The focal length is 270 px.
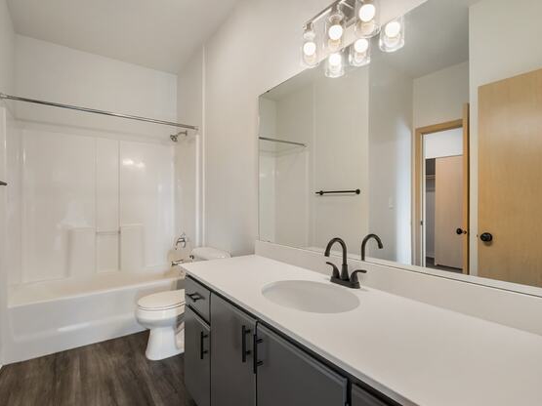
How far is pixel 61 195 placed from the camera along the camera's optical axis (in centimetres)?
278

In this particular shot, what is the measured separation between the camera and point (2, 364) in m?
1.97

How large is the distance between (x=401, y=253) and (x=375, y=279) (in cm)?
17

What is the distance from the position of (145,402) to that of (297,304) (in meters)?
1.17

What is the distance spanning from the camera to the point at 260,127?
77.4 inches

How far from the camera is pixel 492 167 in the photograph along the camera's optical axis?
3.00ft

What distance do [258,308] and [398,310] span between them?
509mm

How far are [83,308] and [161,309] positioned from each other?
840mm

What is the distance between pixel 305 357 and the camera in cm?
77

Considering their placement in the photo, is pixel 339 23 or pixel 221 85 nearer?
pixel 339 23

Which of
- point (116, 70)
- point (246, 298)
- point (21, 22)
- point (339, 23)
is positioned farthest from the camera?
point (116, 70)

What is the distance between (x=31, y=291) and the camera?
95.9 inches

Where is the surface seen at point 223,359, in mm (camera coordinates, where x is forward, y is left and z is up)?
(1198, 217, -710)

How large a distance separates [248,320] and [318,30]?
1.54 meters

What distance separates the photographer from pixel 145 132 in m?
3.26

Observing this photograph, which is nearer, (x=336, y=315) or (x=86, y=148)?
(x=336, y=315)

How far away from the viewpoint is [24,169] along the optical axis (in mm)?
2612

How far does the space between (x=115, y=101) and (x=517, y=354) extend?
3.76 metres

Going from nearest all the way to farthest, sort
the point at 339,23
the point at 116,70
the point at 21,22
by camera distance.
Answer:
1. the point at 339,23
2. the point at 21,22
3. the point at 116,70

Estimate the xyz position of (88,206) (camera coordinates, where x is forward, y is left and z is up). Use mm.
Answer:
(2919, 2021, -39)

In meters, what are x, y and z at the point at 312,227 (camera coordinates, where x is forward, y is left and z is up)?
(1.63, -0.26, -0.15)

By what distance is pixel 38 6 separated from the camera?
219 centimetres

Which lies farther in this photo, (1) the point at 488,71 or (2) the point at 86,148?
(2) the point at 86,148
